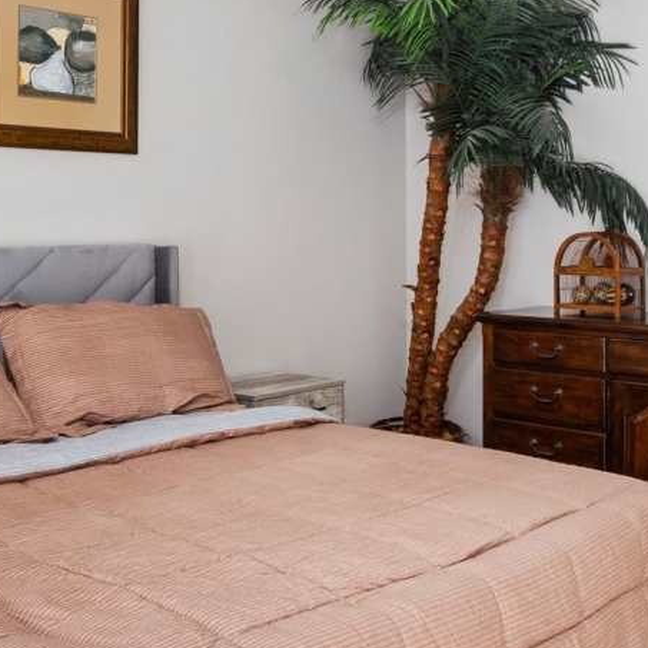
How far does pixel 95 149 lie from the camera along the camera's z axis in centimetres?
380

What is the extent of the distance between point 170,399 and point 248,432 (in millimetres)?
313

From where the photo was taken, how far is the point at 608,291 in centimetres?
404

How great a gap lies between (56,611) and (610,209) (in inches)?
119

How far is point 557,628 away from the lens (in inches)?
74.7

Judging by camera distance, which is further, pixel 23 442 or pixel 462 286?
pixel 462 286

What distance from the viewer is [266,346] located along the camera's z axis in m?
4.40

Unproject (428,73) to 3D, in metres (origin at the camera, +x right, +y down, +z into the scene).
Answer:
(0.42, -1.00, 4.13)

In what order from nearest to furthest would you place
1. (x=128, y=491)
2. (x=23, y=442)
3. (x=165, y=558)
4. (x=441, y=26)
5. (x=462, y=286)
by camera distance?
(x=165, y=558), (x=128, y=491), (x=23, y=442), (x=441, y=26), (x=462, y=286)

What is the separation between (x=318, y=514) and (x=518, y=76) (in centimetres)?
243

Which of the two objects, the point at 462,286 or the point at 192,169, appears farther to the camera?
the point at 462,286

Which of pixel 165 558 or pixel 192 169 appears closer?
pixel 165 558

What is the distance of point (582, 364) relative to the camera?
12.4ft

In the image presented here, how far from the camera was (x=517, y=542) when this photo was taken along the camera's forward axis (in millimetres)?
2004

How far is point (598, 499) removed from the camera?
2.25 meters

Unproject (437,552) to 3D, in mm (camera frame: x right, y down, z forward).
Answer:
(211, 425, 1924)

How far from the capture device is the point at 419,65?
412 centimetres

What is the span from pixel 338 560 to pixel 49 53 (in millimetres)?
2442

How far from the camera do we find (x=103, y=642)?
1547 millimetres

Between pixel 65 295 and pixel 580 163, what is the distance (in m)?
2.14

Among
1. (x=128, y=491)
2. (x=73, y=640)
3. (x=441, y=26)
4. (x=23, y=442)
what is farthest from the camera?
(x=441, y=26)

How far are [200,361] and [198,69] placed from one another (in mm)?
1357

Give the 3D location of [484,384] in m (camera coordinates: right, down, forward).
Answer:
(0.64, 0.24, 4.12)
